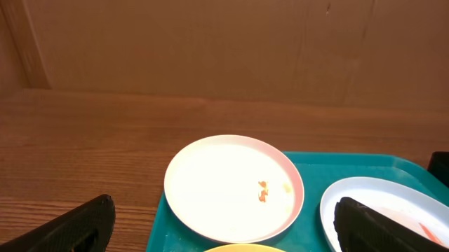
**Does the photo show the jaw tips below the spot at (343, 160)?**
yes

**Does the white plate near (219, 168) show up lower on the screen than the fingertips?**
no

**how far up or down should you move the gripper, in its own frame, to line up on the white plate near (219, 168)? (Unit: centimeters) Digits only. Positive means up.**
-14.0

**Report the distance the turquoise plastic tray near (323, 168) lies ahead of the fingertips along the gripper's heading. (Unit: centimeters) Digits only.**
24.3

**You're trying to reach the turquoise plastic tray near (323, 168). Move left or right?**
right

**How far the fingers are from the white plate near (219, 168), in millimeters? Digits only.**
258

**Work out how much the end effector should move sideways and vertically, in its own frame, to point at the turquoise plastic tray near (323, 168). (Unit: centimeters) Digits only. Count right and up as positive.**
16.6, -16.0

